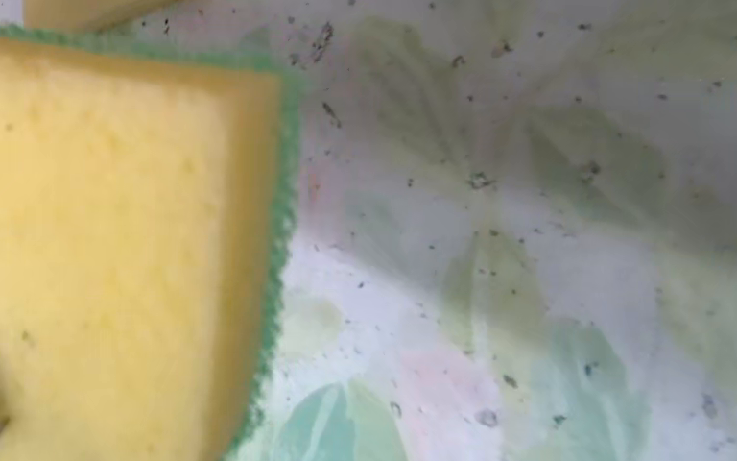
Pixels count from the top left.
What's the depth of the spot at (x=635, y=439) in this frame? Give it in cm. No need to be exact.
I'd say 19 centimetres.

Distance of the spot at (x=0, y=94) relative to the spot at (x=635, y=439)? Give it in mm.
That's roughly 170 millimetres.

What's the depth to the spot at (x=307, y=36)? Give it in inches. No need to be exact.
Its depth is about 9 inches.

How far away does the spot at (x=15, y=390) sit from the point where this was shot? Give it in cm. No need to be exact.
That's 8 centimetres.

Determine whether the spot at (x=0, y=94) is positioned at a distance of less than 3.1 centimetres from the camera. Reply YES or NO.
NO

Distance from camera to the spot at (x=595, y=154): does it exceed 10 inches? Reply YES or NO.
NO

